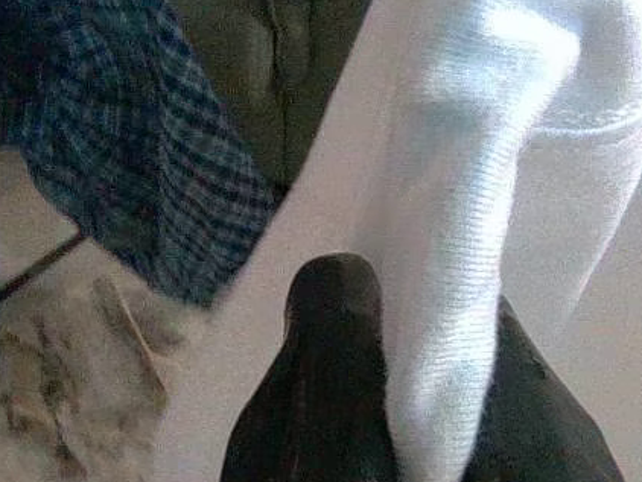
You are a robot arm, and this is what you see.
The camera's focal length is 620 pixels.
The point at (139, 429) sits 83cm from the camera.
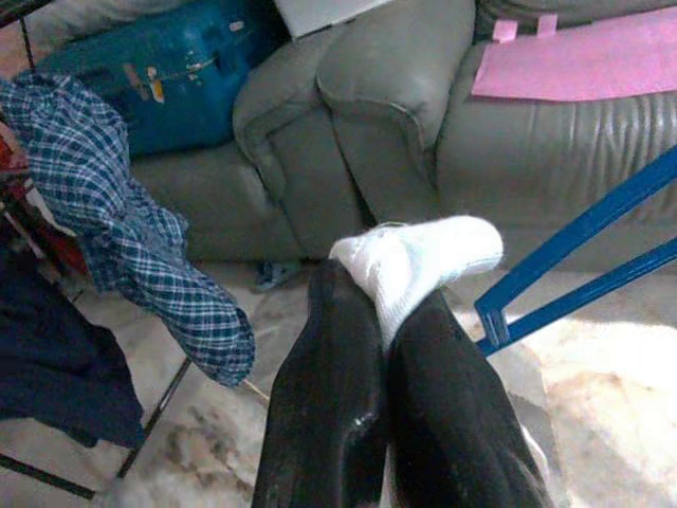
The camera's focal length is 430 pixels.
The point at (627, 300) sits 83cm from the camera.
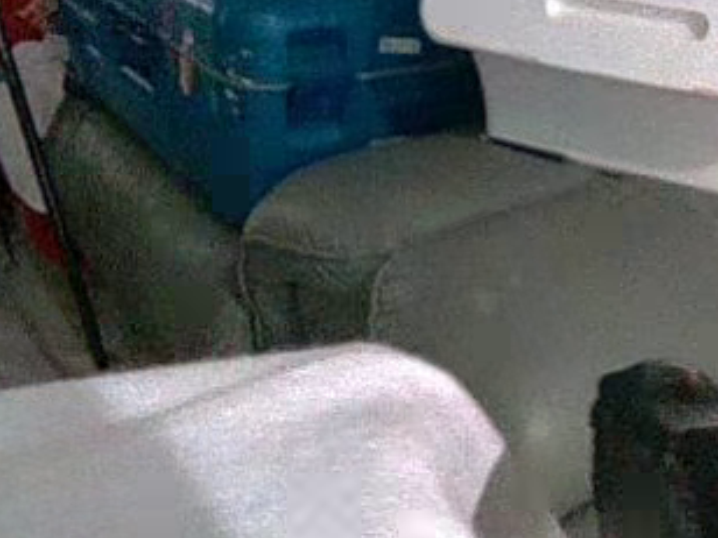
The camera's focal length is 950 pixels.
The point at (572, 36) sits 72cm from the camera.
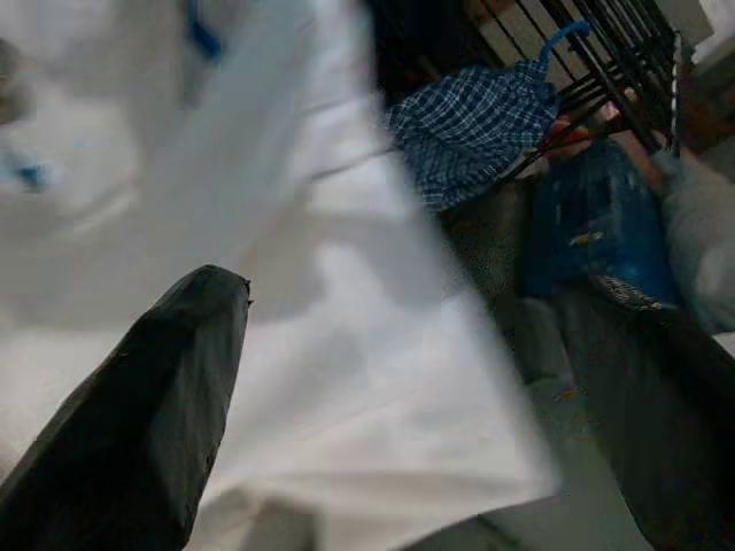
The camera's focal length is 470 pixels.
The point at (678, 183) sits 108cm from the camera.
